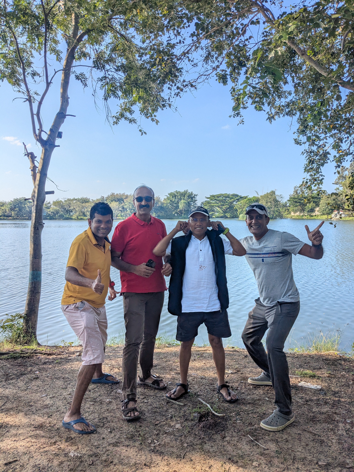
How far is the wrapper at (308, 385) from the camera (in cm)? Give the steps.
Opposite edges: (298, 383), (321, 388)
Physical size ≈ 20.2 cm
Apparent size = √((321 − 298)² + (388 − 383)²) = 24 px
Focal length ≈ 370 px
Depth = focal length × physical size ÷ apparent size = 370 × 20.2 ÷ 24 = 311.4 cm
